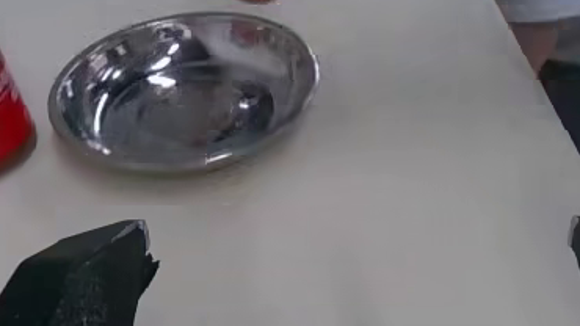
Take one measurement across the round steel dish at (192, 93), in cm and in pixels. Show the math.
Real span ≈ 13.6 cm
Edge pixels: (50, 93), (312, 93)
Span in pixels = 312 − 50 = 262 px
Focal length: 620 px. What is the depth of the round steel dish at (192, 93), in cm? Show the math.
Depth = focal length × real span ÷ span in pixels = 620 × 13.6 ÷ 262 = 32.2 cm
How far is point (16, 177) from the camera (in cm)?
30.9
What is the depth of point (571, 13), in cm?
75.8
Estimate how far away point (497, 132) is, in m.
0.320
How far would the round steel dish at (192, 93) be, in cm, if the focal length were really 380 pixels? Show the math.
Depth = focal length × real span ÷ span in pixels = 380 × 13.6 ÷ 262 = 19.7 cm
